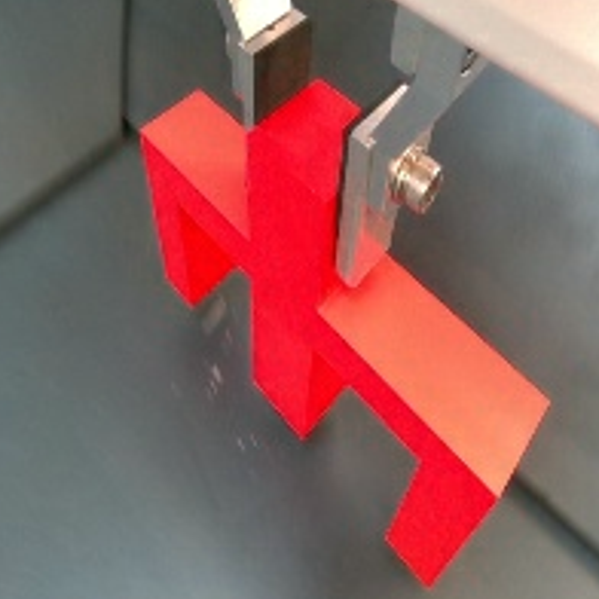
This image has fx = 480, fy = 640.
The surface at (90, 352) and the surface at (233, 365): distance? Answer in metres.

0.072

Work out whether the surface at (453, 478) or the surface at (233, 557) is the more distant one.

surface at (233, 557)

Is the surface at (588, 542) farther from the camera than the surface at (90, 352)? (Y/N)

N

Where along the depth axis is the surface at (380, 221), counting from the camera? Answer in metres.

0.135

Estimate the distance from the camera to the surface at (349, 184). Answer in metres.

0.122

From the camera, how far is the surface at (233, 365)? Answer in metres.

0.238

